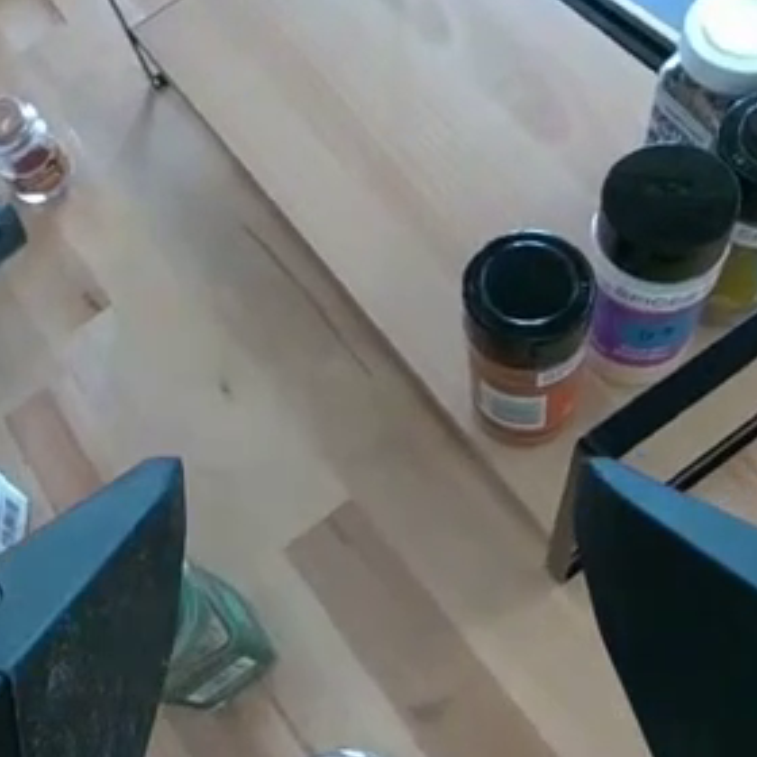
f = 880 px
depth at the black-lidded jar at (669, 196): 12 in
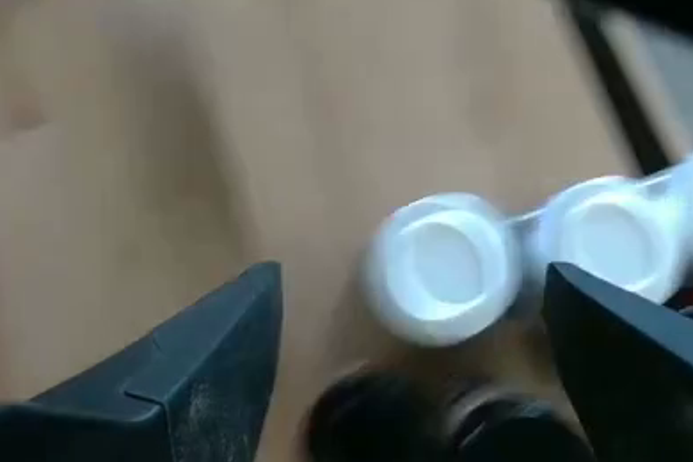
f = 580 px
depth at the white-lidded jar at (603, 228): 7 in
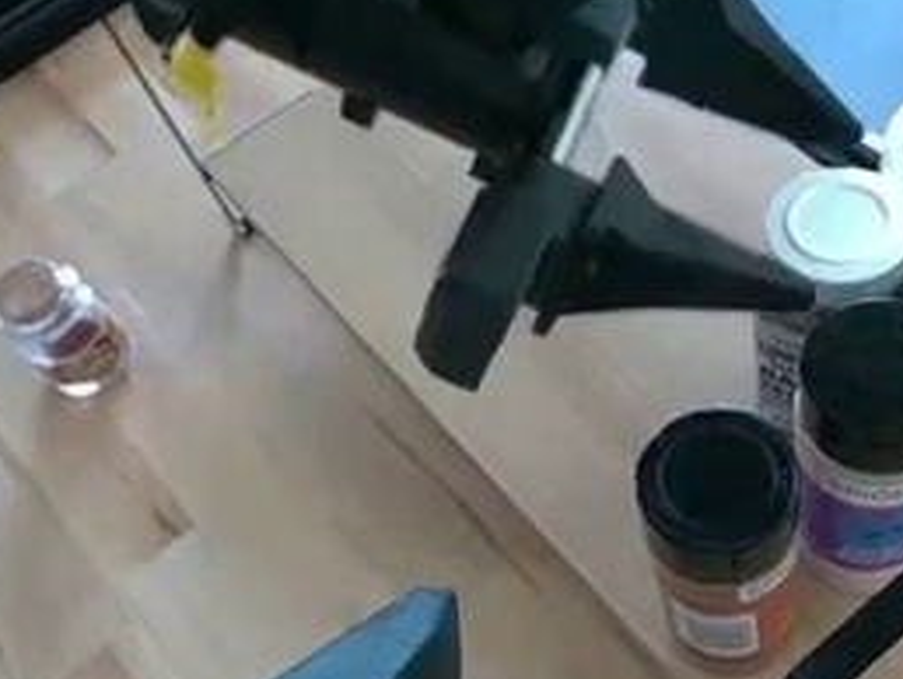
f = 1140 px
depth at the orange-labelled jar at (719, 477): 12 in
